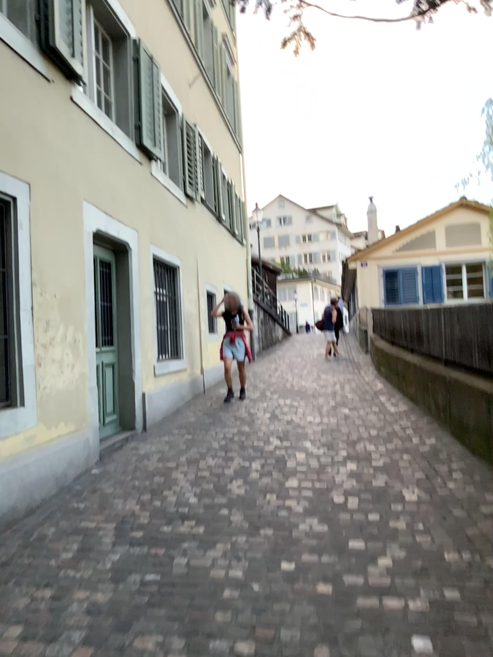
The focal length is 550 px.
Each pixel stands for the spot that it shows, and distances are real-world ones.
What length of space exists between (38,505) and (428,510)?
2643 millimetres

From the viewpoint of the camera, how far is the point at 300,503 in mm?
3836

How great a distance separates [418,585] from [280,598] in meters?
0.66

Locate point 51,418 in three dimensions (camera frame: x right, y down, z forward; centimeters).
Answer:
(-145, 73, 409)

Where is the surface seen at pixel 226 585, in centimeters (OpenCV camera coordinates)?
(-10, 130, 270)

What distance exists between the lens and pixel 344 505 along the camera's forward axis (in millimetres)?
3846

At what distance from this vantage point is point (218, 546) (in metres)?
3.10

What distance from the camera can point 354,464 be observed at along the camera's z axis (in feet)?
15.9

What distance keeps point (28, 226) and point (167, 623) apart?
2.73m

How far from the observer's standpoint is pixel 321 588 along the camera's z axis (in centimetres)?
266

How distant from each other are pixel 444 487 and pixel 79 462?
9.47 feet

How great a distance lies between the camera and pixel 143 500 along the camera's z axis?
3.90 metres

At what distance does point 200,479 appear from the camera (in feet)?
14.4

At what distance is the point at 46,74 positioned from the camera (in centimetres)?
413

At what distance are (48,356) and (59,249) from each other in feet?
2.83

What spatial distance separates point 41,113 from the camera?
4.05 meters

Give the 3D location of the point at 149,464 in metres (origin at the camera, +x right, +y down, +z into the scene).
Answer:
(-0.86, 1.28, 4.87)
